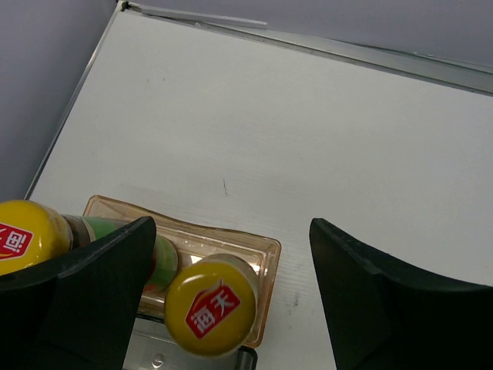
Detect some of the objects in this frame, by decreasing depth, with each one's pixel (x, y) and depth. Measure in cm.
1. clear plastic tray: [192, 243], 25.9 cm
2. yellow lidded can: [31, 233], 10.9 cm

